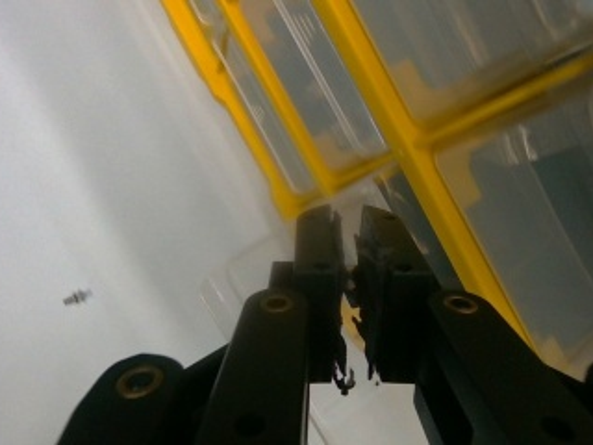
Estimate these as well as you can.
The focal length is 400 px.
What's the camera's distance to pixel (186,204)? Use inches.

13.2 inches

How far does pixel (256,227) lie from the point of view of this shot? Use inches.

13.7 inches

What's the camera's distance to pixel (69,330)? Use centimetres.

30.9 centimetres

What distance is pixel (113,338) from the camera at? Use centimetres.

31.6 centimetres

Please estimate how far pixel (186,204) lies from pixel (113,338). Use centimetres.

11.9 centimetres

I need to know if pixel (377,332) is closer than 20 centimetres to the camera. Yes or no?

yes

